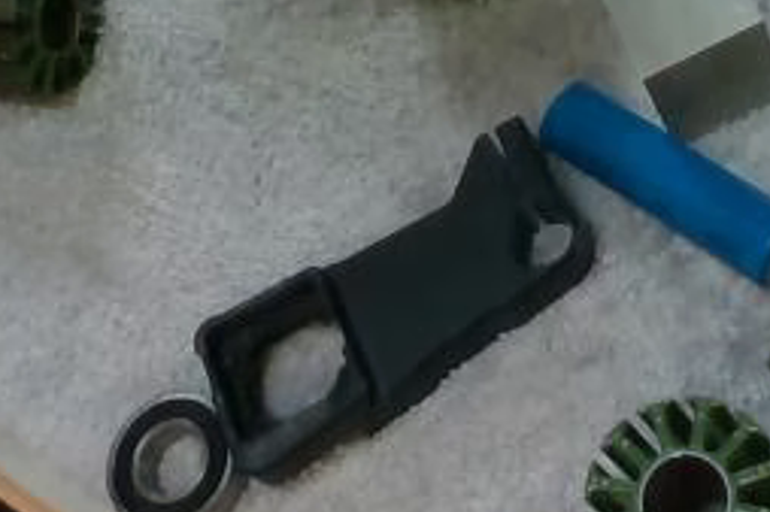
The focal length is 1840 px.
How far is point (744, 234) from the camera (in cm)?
40.0
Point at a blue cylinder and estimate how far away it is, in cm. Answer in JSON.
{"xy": [713, 207], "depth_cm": 40.5}
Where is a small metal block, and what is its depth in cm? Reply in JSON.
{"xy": [680, 7], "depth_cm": 40.3}
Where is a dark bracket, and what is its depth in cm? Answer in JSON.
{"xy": [465, 274], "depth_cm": 41.6}
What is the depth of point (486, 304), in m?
0.41
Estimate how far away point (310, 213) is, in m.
0.45
